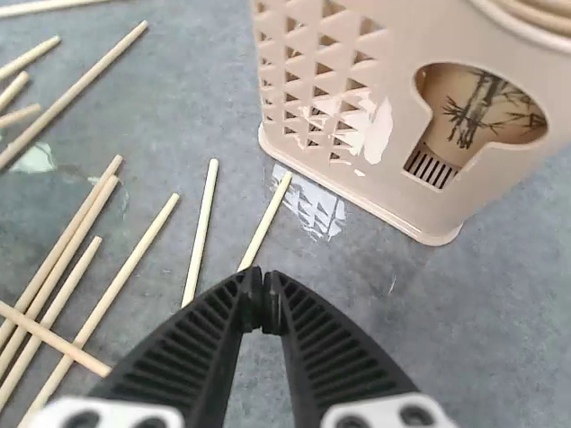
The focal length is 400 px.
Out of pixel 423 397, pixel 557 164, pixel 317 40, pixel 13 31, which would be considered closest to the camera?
pixel 423 397

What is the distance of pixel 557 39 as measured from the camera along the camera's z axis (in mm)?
108

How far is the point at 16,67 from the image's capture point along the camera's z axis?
29.1 centimetres

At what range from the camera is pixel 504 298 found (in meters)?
0.239

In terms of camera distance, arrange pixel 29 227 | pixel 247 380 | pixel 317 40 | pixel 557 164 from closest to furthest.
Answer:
pixel 317 40 < pixel 247 380 < pixel 29 227 < pixel 557 164

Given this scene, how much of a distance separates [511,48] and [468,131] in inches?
1.89

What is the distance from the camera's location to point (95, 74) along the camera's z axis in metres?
0.291

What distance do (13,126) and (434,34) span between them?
0.889 ft

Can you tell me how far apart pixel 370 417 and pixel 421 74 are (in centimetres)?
12.4

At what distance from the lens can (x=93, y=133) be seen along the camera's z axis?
0.901 feet

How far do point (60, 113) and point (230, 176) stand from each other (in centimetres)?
12.5

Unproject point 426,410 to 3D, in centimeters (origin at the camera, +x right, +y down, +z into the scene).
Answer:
(2.6, 3.6, 7.4)

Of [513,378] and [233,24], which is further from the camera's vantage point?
[233,24]

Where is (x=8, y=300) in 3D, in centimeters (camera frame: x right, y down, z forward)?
(-15.6, 4.9, 23.2)

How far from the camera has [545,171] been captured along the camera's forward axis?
0.893ft

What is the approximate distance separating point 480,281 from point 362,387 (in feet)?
0.625

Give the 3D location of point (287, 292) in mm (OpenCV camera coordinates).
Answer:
(1, 23, 120)

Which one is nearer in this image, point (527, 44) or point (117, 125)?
point (527, 44)

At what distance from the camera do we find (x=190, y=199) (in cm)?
25.9

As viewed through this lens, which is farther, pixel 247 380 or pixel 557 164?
pixel 557 164

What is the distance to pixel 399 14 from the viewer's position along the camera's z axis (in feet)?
0.434

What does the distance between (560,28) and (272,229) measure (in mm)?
178

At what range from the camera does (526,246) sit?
25.2 centimetres
